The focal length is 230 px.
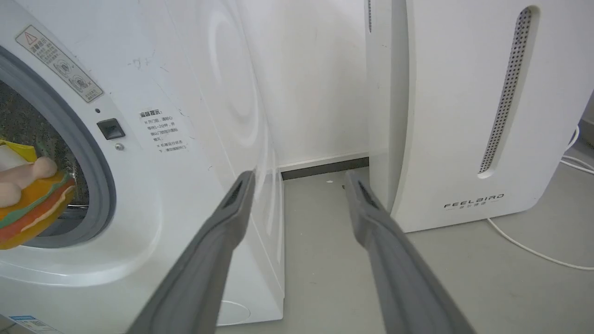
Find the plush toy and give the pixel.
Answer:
[27, 199]

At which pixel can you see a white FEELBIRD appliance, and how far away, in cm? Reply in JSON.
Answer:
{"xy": [469, 116], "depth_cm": 40.2}

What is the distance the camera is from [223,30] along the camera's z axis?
417mm

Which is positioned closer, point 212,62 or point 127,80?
point 127,80

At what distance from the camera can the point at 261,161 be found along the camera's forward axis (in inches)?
21.45

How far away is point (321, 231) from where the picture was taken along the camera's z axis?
2.223 feet

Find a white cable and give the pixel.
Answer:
[529, 248]

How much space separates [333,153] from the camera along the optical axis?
853 mm

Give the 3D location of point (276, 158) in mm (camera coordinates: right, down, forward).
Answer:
(-73, -22, 817)

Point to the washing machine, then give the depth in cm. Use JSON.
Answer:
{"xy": [185, 139], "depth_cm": 24.0}

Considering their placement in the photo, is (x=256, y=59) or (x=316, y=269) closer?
(x=316, y=269)

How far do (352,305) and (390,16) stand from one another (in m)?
0.566

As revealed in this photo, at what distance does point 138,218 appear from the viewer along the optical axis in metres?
0.328

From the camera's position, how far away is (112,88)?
0.208 m

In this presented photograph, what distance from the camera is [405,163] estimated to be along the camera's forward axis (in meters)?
0.473

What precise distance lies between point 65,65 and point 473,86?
1.787ft

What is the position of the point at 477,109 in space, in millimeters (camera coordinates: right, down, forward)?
(318, -97, 394)

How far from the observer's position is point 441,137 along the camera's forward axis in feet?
1.395

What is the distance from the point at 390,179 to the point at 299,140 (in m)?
0.372

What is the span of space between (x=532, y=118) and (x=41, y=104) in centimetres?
73.2

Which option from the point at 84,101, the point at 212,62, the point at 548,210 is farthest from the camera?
the point at 548,210
